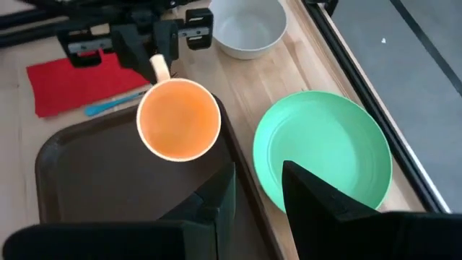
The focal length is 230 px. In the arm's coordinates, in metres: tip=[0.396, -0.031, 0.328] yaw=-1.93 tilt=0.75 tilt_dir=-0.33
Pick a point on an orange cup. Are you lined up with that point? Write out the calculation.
Orange cup: at (178, 118)
Where the gripper would land if lowered vertically: (247, 210)
Offset right in the image: about -0.076 m
Offset up in the image: about 0.085 m
Image right, in the arm's axes = (cos(yaw), sin(yaw)) = (cos(-1.93), sin(-1.93)) = (-0.352, -0.936)
Image up, in the arm's axes = (-sin(yaw), cos(yaw)) = (0.936, -0.352)
Move = offset right * image right + offset up * image up = -0.076 * (-0.352, -0.936) + 0.085 * (0.936, -0.352) = (0.106, 0.041) m
New position = tip + move = (0.396, -0.031) + (0.106, 0.041) = (0.502, 0.010) m
Length of the move = sqrt(0.106^2 + 0.041^2) = 0.114 m
Lined up (within 0.02 m)? 0.114 >= 0.02, so no
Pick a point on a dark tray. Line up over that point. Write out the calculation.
Dark tray: at (103, 178)
Where the gripper would land if lowered vertically: (247, 210)
Offset right in the image: about -0.263 m
Offset up in the image: about 0.056 m
Image right, in the arm's axes = (cos(yaw), sin(yaw)) = (cos(-1.93), sin(-1.93)) = (-0.352, -0.936)
Image up, in the arm's axes = (-sin(yaw), cos(yaw)) = (0.936, -0.352)
Move = offset right * image right + offset up * image up = -0.263 * (-0.352, -0.936) + 0.056 * (0.936, -0.352) = (0.145, 0.226) m
New position = tip + move = (0.396, -0.031) + (0.145, 0.226) = (0.541, 0.195) m
Length of the move = sqrt(0.145^2 + 0.226^2) = 0.269 m
Lined up to begin with (within 0.02 m)? 0.269 >= 0.02, so no
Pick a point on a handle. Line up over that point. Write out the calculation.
Handle: at (157, 61)
Where the gripper would land if lowered vertically: (247, 210)
Offset right in the image: about -0.097 m
Offset up in the image: about 0.140 m
Image right, in the arm's axes = (cos(yaw), sin(yaw)) = (cos(-1.93), sin(-1.93)) = (-0.352, -0.936)
Image up, in the arm's axes = (-sin(yaw), cos(yaw)) = (0.936, -0.352)
Move = offset right * image right + offset up * image up = -0.097 * (-0.352, -0.936) + 0.140 * (0.936, -0.352) = (0.165, 0.042) m
New position = tip + move = (0.396, -0.031) + (0.165, 0.042) = (0.561, 0.011) m
Length of the move = sqrt(0.165^2 + 0.042^2) = 0.170 m
Lined up to begin with (within 0.02 m)? 0.170 >= 0.02, so no
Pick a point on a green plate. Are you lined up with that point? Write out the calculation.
Green plate: at (318, 132)
Where the gripper would land if lowered vertically: (247, 210)
Offset right in the image: about 0.146 m
Offset up in the image: about 0.149 m
Image right, in the arm's axes = (cos(yaw), sin(yaw)) = (cos(-1.93), sin(-1.93)) = (-0.352, -0.936)
Image up, in the arm's axes = (-sin(yaw), cos(yaw)) = (0.936, -0.352)
Move = offset right * image right + offset up * image up = 0.146 * (-0.352, -0.936) + 0.149 * (0.936, -0.352) = (0.088, -0.189) m
New position = tip + move = (0.396, -0.031) + (0.088, -0.189) = (0.484, -0.220) m
Length of the move = sqrt(0.088^2 + (-0.189)^2) = 0.208 m
Lined up (within 0.02 m)? 0.208 >= 0.02, so no
